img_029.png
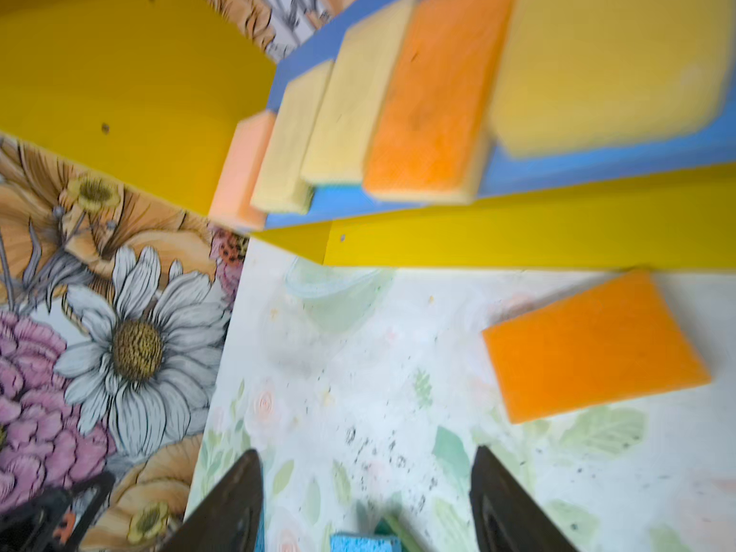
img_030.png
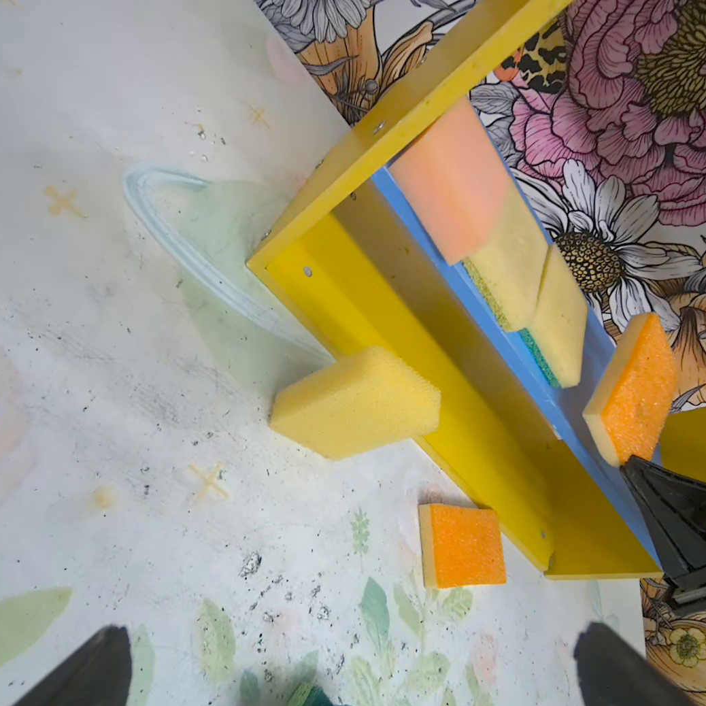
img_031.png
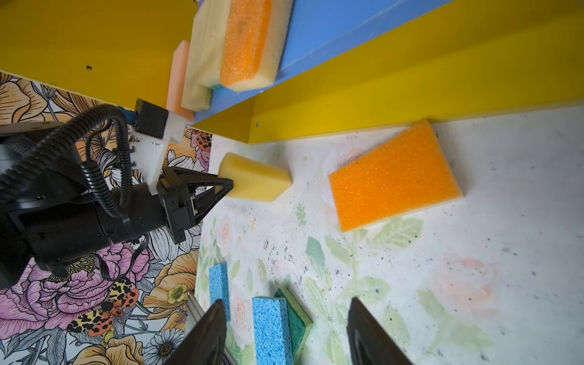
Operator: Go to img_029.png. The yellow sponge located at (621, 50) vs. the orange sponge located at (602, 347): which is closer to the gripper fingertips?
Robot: yellow sponge
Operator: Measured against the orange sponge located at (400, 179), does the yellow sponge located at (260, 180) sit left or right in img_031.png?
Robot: left
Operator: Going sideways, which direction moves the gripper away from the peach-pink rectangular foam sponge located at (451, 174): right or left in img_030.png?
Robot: left
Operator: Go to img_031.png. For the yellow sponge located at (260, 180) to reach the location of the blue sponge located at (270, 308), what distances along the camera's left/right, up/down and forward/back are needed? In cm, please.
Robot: right 1.8, down 17.7, back 1.9
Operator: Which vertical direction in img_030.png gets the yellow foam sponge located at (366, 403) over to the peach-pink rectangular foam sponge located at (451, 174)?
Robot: up
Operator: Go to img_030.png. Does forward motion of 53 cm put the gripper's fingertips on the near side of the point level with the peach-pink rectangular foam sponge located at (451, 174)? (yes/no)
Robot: no
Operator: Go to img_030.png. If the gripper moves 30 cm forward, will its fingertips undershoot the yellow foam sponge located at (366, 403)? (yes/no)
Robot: no
